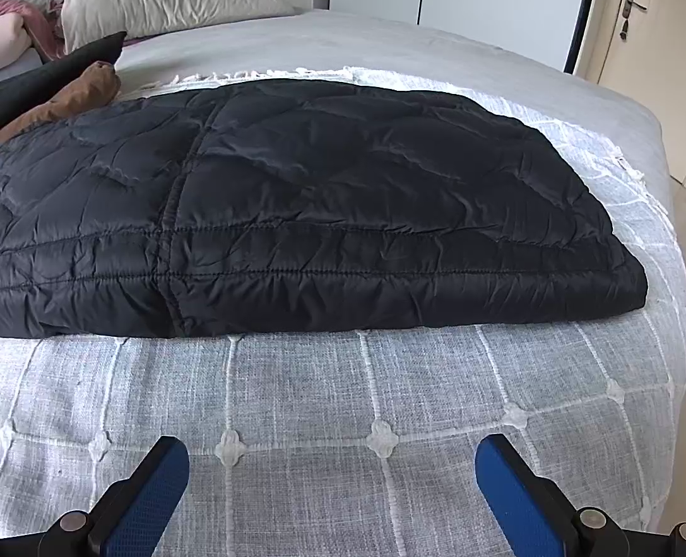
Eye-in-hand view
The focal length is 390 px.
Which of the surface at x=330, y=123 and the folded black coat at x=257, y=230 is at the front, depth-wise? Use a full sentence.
Depth-wise, of the surface at x=330, y=123 and the folded black coat at x=257, y=230, the nearer is the folded black coat at x=257, y=230.
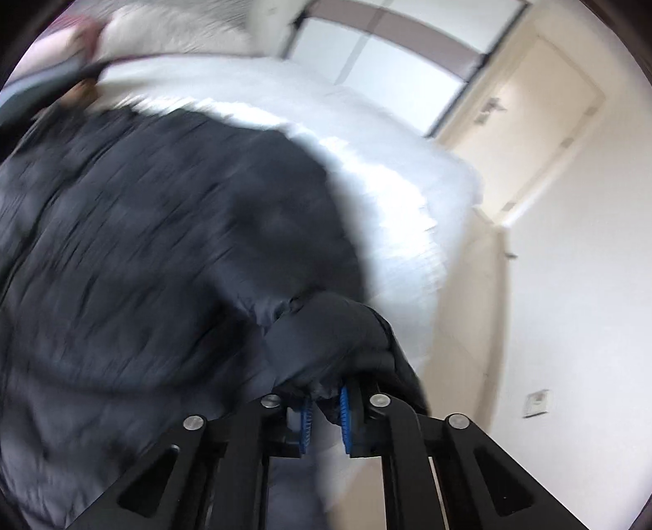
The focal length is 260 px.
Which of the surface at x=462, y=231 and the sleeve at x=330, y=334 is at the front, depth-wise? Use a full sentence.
Depth-wise, of the surface at x=462, y=231 and the sleeve at x=330, y=334, the nearer is the sleeve at x=330, y=334.
